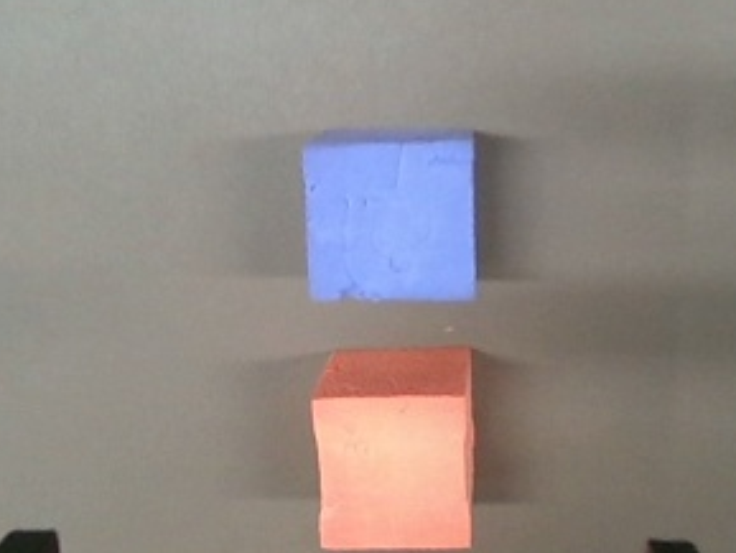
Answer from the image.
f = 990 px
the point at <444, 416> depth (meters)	0.38
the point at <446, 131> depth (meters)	0.41
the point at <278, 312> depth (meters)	0.44
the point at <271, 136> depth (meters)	0.42
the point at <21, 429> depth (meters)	0.46
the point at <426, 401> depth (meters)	0.38
